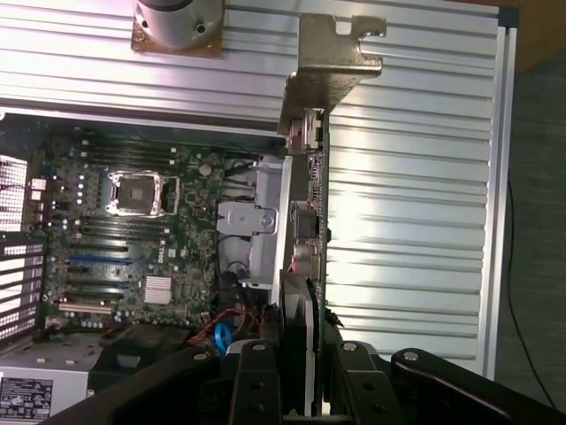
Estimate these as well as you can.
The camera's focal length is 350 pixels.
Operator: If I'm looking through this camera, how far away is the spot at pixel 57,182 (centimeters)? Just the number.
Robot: 58.6
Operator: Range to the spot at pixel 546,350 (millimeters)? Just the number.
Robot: 1514
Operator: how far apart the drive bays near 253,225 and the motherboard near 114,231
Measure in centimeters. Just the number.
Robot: 25.2
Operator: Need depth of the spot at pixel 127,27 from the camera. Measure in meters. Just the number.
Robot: 0.617
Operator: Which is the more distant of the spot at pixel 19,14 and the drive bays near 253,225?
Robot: spot at pixel 19,14
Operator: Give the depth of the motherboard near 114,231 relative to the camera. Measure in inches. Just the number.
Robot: 23.1
